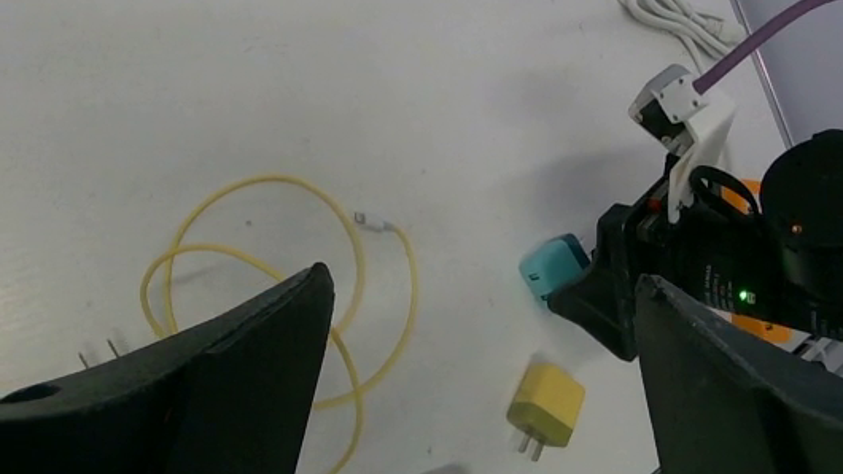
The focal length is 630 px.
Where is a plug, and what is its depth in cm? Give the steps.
Location: (546, 406)
Opposite edges: (529, 447), (562, 371)
Size in the image = sqrt((562 - 529)^2 + (447 - 371)^2) = 83 px
Real size ≈ 6.0 cm
Distance = focal length * real size / size in the image = 630 * 6.0 / 83 = 45.5 cm
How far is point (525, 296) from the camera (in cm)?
46.4
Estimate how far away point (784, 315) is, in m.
0.33
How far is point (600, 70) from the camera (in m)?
0.57
